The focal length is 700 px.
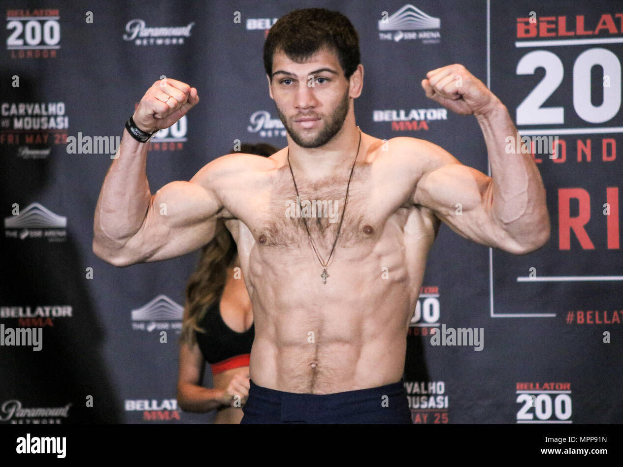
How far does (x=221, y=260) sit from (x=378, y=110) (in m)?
1.07

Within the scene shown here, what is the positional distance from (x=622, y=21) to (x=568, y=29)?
0.25 m

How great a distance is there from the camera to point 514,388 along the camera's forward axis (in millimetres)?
3344

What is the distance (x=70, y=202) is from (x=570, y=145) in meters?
2.44

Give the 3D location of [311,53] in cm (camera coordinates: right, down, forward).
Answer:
(0, -56, 218)

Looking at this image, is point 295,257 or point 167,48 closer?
point 295,257

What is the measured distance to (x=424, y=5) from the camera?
3.38 m

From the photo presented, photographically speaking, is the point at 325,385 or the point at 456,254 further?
the point at 456,254

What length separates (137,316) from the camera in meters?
3.51

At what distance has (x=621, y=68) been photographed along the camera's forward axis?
3260mm

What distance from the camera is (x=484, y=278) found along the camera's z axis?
11.0 ft

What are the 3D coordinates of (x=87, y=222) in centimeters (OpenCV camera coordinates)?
(-112, -6, 352)

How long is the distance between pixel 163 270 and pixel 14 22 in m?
1.47

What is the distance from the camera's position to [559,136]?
330 centimetres

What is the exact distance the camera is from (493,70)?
3343 mm

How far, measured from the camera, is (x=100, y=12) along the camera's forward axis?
11.6ft

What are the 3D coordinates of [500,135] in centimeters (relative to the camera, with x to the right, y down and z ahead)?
(55, -28, 204)

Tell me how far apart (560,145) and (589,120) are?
18 cm

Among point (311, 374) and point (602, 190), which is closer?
point (311, 374)

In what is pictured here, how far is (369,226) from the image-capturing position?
87.3 inches

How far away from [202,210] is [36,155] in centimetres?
159
